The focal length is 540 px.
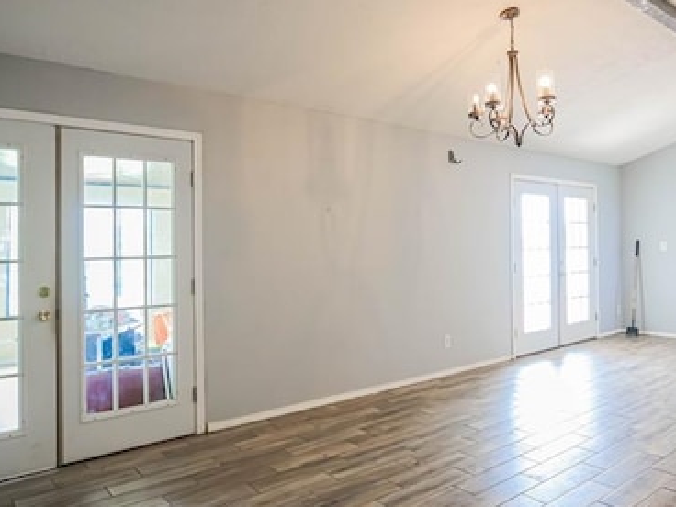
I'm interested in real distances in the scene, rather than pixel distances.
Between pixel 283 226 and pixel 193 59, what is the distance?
4.45 feet

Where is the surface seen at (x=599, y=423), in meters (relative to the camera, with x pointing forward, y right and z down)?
(3.68, 1.89, 1.22)

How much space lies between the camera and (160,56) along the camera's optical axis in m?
3.49

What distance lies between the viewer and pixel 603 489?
2.72m

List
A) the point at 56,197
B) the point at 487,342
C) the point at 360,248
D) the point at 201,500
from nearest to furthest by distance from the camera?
the point at 201,500, the point at 56,197, the point at 360,248, the point at 487,342

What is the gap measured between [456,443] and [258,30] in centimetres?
291

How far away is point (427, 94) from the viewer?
4.40m

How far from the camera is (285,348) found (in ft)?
14.1

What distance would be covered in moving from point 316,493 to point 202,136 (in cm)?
249

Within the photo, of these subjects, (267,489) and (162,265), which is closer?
(267,489)

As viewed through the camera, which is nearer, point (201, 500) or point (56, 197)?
point (201, 500)

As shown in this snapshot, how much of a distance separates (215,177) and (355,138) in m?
1.29

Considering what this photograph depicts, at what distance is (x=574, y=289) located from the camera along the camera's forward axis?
6563 millimetres

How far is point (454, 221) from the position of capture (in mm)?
5301

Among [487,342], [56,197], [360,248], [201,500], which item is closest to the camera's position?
[201,500]

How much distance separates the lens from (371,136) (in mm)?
4723

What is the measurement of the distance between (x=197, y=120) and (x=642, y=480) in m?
3.62

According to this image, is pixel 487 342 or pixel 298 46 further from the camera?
pixel 487 342

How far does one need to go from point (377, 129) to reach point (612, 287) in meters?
4.48

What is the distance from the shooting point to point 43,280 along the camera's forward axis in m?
3.46

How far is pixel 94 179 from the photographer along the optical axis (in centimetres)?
361

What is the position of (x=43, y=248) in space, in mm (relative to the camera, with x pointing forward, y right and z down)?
(3449, -1738, -32)

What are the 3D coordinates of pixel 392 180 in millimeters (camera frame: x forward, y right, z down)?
(4846, 512, -664)
